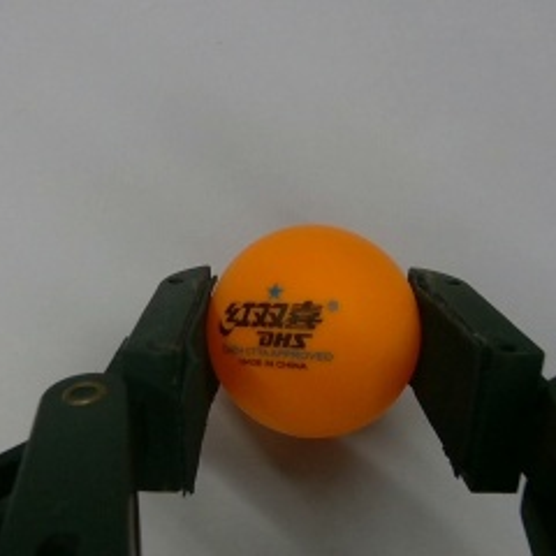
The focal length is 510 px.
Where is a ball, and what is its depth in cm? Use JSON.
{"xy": [311, 346], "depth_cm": 6.8}
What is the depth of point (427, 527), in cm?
11.1
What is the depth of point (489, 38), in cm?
16.7
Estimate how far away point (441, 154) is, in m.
0.148
